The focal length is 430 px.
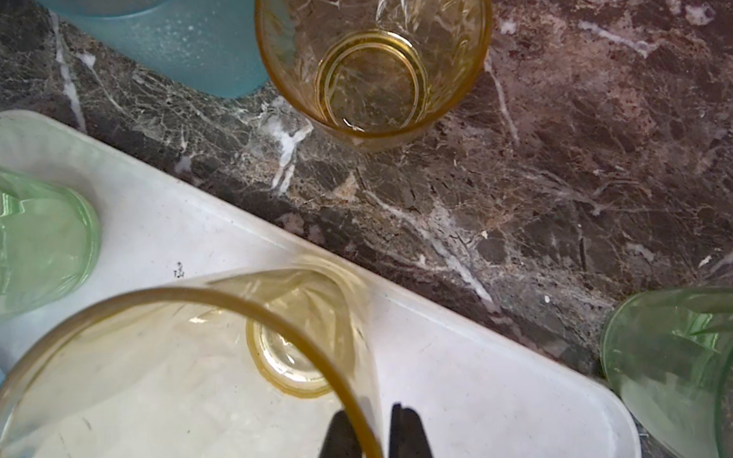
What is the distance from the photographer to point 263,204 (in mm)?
236

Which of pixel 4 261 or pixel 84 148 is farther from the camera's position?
pixel 84 148

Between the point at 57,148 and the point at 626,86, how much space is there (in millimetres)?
319

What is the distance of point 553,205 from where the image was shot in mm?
235

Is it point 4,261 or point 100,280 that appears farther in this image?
point 100,280

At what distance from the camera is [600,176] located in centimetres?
23.5

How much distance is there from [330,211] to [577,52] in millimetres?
163

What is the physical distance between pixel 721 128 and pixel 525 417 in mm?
186

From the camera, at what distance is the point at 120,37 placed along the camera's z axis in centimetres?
13.3

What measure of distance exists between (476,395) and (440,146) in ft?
0.41

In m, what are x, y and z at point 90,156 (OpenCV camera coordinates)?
(-0.150, -0.038, 0.232)

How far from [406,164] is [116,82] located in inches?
6.67

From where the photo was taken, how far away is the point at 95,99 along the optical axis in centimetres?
23.6

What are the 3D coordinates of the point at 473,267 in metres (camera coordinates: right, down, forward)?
(0.058, 0.019, 0.235)

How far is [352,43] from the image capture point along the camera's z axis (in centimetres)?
23.1

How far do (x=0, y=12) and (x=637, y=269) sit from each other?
15.05 inches

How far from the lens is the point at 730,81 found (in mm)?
234

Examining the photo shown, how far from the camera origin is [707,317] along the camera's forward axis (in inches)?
6.37

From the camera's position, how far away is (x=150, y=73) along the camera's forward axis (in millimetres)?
236

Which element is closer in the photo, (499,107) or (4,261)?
(4,261)

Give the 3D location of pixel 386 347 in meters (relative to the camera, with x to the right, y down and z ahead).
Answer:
(0.011, 0.058, 0.232)
